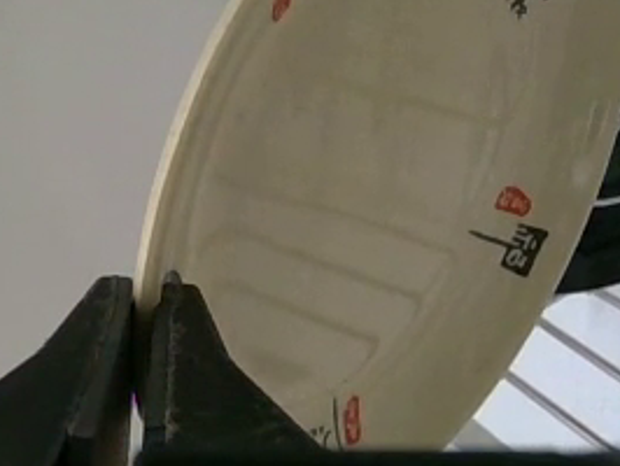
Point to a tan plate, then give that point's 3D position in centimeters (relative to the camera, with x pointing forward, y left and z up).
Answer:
(406,145), at (19.8, -2.0, 1.9)

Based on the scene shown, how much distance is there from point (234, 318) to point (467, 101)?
0.238ft

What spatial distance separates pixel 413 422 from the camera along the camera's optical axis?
22.3cm

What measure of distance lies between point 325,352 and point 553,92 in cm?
8.2

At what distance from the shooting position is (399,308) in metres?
0.22

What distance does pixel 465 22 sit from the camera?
7.62 inches

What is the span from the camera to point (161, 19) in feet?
1.66

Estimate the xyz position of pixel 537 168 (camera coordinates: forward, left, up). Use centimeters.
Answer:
(23.1, -5.4, 1.6)

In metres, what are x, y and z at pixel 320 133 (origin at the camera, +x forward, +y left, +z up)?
(0.175, -0.002, 0.019)

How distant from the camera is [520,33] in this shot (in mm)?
208

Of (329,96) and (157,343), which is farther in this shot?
(329,96)

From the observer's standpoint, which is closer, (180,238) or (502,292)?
(180,238)

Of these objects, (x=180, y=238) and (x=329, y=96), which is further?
(x=329, y=96)

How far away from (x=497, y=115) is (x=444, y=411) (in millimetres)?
72

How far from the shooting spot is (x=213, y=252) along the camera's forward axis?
16.5 cm

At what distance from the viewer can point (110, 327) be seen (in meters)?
0.12

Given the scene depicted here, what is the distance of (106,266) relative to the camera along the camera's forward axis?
556 mm

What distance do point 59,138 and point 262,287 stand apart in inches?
13.83
